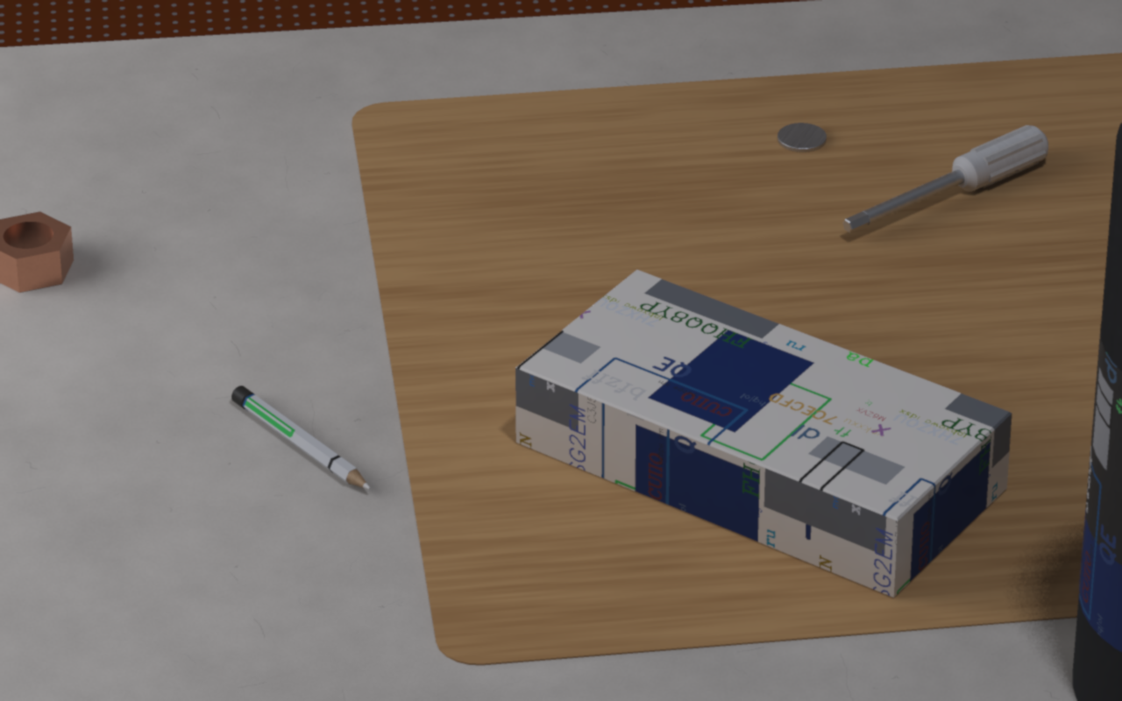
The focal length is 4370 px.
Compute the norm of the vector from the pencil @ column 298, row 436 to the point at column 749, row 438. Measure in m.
0.18 m
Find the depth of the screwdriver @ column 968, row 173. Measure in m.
1.87 m
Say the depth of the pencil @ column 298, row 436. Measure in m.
1.72 m
